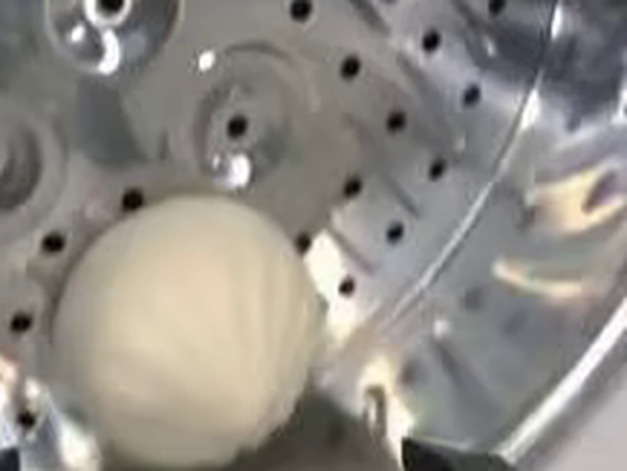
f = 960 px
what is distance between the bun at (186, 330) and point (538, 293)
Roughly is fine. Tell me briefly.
Point (538, 293) lies at a distance from the bun at (186, 330) of about 11 cm.

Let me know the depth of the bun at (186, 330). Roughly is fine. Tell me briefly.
The distance from the camera to the bun at (186, 330) is 22 cm.

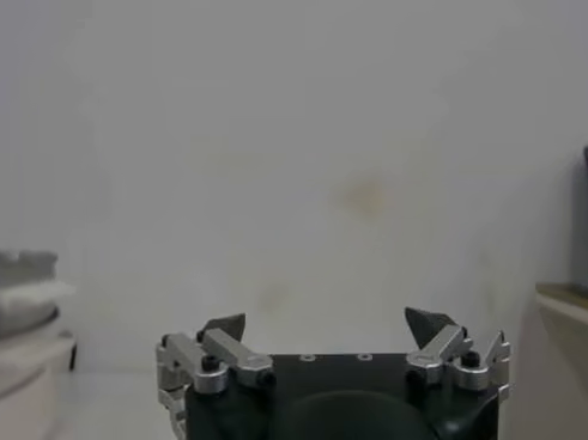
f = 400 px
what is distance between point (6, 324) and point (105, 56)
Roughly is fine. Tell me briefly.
Point (105, 56) lies at a distance from point (6, 324) of about 47 cm.

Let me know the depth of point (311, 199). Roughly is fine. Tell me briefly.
The distance from the camera to point (311, 199) is 66 cm.

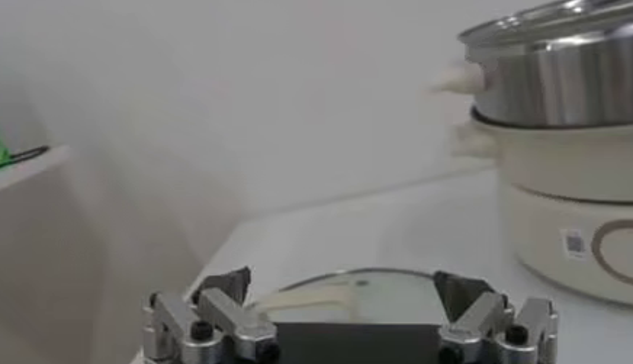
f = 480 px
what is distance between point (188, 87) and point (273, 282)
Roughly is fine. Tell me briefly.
Point (273, 282) lies at a distance from point (188, 87) of about 37 cm.

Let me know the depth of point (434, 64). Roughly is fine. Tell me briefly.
The distance from the camera to point (434, 64) is 68 cm.

